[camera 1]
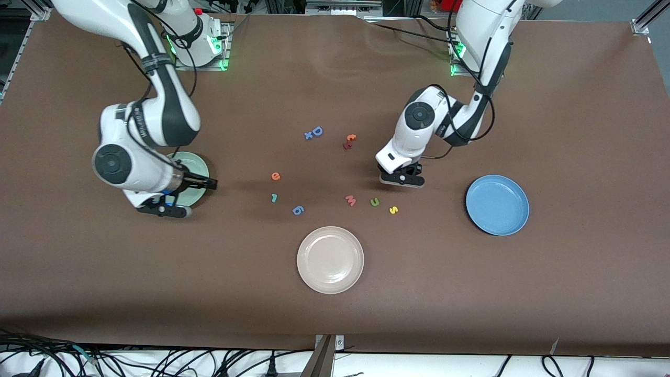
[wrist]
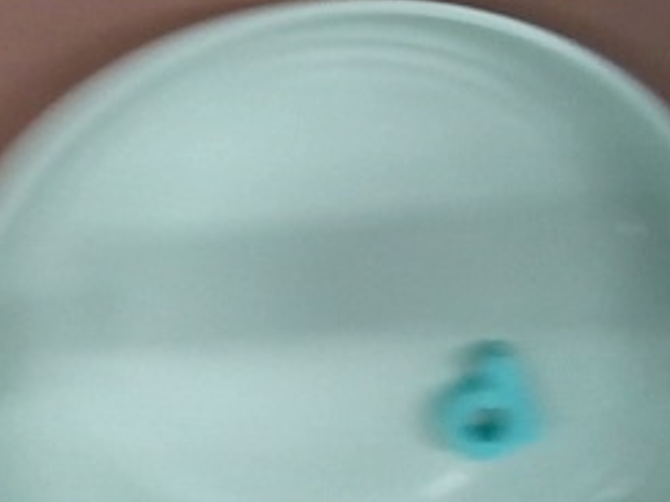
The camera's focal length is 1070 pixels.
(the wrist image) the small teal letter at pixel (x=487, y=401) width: 29 mm
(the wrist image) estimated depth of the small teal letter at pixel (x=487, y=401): 281 mm
